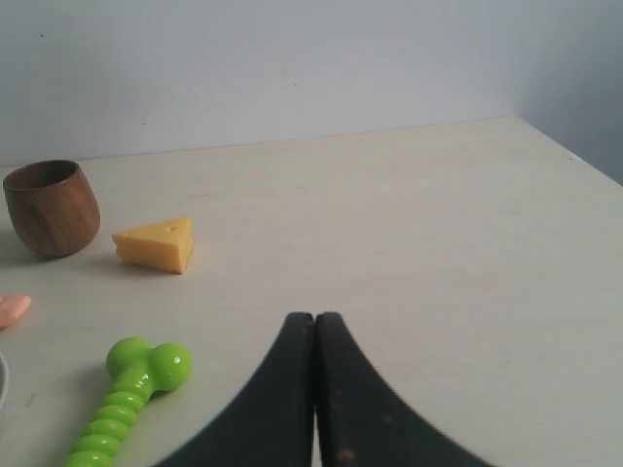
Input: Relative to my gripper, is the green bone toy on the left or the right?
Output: It's left for the green bone toy.
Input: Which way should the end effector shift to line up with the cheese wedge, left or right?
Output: Left.
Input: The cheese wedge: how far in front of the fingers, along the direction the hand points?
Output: 11.4 in along the approach axis.
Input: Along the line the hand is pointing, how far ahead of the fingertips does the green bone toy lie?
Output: Roughly 6.1 in ahead of the tips.
